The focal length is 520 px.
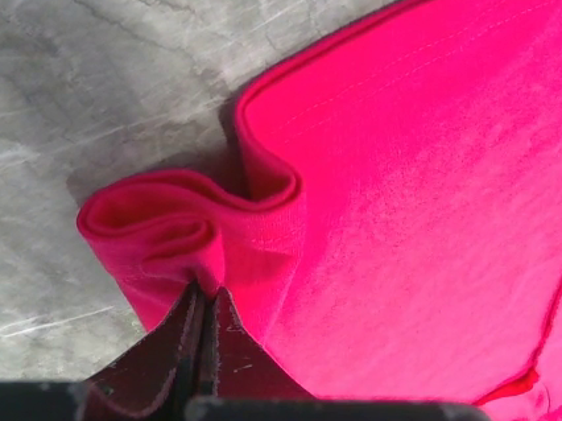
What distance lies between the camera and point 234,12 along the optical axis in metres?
0.117

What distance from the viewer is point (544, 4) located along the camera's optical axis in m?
0.155

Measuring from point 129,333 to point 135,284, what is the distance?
5.1cm

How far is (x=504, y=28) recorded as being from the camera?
0.155 m

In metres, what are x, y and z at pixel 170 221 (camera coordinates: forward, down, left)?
(0.130, 0.003, 0.028)

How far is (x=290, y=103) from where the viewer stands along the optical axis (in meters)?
0.140

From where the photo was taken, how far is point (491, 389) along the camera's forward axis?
1.519ft

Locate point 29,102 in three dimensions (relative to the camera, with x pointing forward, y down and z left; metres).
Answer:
(0.109, -0.024, 0.055)

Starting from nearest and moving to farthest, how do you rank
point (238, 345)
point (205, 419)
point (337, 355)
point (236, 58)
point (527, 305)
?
point (205, 419) → point (238, 345) → point (236, 58) → point (337, 355) → point (527, 305)

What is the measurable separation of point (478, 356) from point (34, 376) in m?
0.308

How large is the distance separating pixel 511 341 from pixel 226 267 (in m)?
0.303

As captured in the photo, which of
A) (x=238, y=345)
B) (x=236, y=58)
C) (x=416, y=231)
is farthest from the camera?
(x=416, y=231)

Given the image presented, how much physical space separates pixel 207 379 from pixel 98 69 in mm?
71

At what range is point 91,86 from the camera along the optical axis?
0.371ft

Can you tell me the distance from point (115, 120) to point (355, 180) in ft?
0.276

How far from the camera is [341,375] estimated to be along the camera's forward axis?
290mm

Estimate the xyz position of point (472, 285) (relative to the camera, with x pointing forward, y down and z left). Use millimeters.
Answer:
(282, 40, -101)

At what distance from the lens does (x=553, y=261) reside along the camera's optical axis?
12.04 inches

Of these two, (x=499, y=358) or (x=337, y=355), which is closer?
(x=337, y=355)

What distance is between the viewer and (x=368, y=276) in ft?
0.739

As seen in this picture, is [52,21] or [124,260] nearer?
[52,21]

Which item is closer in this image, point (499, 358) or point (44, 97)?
point (44, 97)

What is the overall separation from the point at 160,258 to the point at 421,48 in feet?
0.297
